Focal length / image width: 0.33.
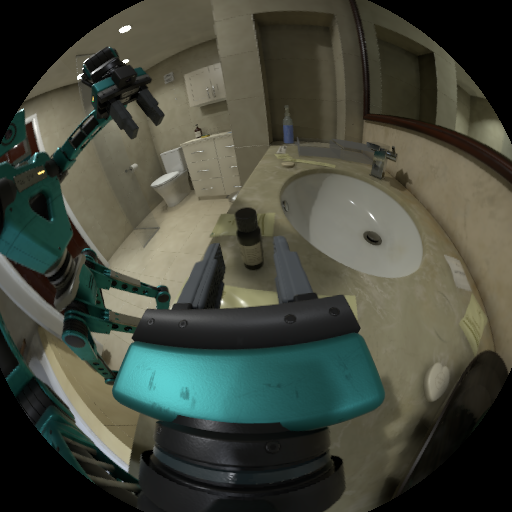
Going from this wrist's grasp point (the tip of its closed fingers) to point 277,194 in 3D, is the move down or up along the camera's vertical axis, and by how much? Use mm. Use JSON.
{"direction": "up", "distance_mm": 142}

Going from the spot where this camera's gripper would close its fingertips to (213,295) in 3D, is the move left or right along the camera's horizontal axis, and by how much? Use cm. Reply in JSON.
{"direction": "left", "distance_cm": 2.3}

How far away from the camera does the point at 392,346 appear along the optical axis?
0.413 ft

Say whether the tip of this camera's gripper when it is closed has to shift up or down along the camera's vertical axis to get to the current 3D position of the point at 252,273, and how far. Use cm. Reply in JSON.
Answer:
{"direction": "down", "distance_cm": 2.6}

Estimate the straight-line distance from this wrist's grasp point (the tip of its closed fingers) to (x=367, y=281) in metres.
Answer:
0.166

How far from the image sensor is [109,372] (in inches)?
13.69

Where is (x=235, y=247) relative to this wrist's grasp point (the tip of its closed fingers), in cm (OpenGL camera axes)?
(-2.5, 1.1, -11.0)

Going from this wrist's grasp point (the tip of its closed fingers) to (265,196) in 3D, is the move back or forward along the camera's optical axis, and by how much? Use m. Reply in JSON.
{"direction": "forward", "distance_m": 0.221}

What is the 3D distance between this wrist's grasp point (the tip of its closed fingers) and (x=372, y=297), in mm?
166

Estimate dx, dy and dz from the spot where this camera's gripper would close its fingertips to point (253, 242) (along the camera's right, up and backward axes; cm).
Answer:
(0.4, 1.3, -3.7)

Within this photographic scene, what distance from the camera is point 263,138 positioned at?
0.840 meters

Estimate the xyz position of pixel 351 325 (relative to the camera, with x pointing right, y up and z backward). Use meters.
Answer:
(0.035, -0.025, -0.051)

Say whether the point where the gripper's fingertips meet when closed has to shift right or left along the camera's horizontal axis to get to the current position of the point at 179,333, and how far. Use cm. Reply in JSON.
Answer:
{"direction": "left", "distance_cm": 2.3}

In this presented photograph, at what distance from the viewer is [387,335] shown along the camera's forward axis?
137 millimetres

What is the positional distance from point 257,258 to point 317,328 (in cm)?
16.0

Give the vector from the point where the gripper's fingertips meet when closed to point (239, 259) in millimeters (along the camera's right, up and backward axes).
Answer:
(-17, -8, -92)

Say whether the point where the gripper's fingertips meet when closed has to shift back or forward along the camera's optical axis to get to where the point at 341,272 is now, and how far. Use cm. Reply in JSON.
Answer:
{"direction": "forward", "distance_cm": 5.4}

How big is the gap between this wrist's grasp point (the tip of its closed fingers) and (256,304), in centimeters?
6.6

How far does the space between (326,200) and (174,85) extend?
8.732ft

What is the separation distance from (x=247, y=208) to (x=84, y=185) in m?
2.251
